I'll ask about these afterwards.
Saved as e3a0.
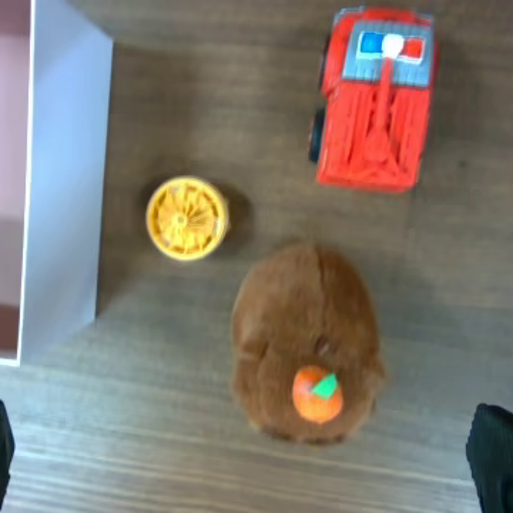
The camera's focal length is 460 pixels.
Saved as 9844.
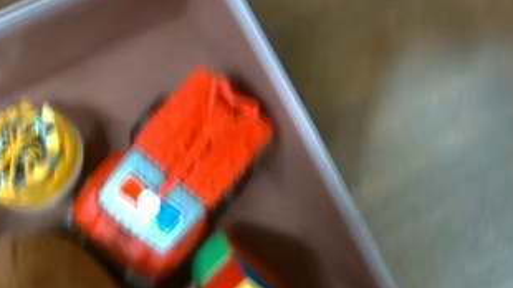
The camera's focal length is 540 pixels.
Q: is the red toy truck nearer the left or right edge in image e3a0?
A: right
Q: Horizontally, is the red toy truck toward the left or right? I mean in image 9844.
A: left
